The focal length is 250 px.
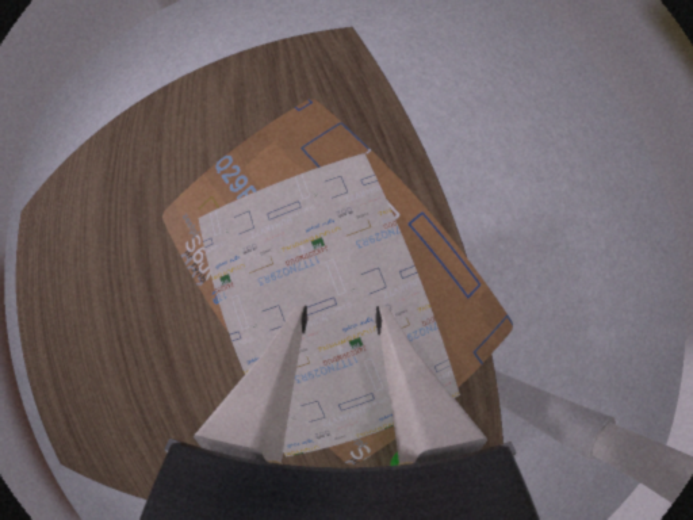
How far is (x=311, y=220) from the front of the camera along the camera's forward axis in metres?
0.26

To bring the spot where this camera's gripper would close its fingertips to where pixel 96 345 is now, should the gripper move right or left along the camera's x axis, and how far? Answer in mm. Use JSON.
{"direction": "left", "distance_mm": 376}

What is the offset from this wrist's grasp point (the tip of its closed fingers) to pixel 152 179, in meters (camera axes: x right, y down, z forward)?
(-0.271, -0.146, 0.118)

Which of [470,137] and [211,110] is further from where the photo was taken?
[470,137]

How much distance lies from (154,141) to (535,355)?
1714mm

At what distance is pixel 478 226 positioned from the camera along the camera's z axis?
116.5 centimetres

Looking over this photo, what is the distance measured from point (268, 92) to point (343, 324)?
12.58 inches

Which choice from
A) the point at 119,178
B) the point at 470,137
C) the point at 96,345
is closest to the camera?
the point at 96,345

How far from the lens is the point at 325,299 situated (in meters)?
0.25

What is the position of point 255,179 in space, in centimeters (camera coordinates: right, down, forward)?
(-10.5, -9.3, 26.9)

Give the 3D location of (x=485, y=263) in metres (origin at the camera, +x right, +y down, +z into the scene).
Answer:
(0.694, 0.017, 1.139)

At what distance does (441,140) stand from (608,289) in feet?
5.35

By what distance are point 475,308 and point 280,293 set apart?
0.689ft

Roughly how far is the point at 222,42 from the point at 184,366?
241.8 centimetres

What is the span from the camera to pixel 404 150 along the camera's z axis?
277 mm

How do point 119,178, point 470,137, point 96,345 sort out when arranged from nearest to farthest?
point 96,345 → point 119,178 → point 470,137

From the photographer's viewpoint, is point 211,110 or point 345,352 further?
point 211,110

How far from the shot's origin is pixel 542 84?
1378 mm

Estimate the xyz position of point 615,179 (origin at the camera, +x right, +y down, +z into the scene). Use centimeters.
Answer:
(242.1, -72.6, 126.5)

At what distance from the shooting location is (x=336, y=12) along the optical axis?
4.732 ft

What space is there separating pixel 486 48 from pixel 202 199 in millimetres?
2533

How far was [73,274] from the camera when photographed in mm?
249

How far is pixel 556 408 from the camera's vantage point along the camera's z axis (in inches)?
12.96

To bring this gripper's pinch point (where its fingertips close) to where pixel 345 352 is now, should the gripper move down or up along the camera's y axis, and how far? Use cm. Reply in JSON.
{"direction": "down", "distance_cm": 6.1}

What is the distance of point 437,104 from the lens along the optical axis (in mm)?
1277

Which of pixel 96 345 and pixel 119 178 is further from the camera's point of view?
pixel 119 178

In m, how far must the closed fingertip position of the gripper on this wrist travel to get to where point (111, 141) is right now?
0.51
